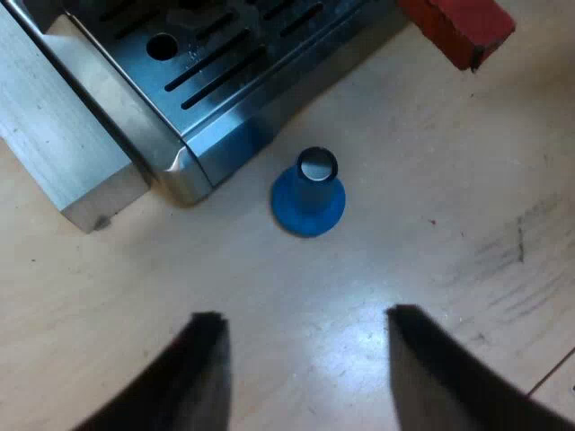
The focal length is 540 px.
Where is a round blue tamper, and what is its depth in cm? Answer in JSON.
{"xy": [308, 193], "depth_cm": 32.2}
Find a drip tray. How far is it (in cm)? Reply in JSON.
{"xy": [222, 71], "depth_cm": 34.0}
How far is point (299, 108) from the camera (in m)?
0.38
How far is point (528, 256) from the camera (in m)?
0.38
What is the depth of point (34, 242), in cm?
36.4
